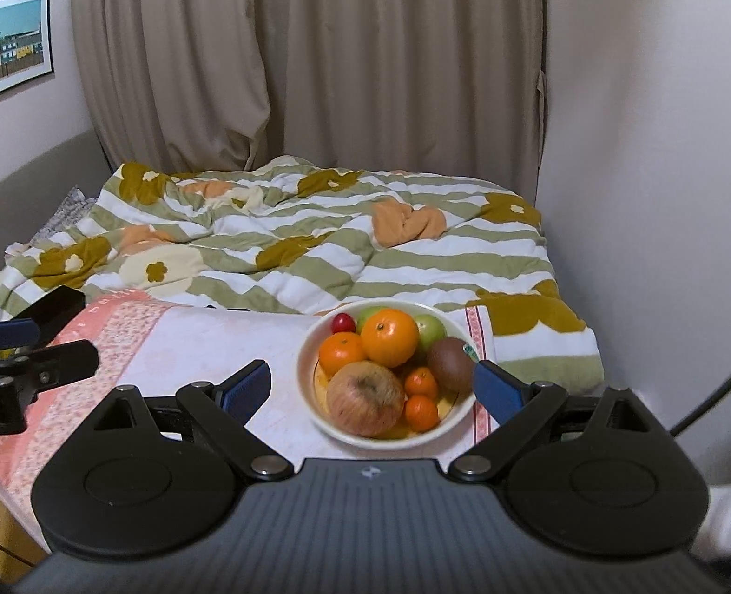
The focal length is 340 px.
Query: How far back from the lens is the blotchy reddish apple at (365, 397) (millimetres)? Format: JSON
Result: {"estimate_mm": 291}
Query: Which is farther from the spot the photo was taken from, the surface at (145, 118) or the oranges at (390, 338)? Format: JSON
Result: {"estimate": "surface at (145, 118)"}
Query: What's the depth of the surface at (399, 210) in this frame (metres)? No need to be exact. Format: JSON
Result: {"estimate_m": 0.99}
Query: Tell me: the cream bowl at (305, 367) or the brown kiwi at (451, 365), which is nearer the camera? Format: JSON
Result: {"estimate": "brown kiwi"}
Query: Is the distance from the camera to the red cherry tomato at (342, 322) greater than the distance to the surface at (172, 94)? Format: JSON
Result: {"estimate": false}
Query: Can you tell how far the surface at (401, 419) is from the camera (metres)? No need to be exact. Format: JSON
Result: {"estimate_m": 0.33}
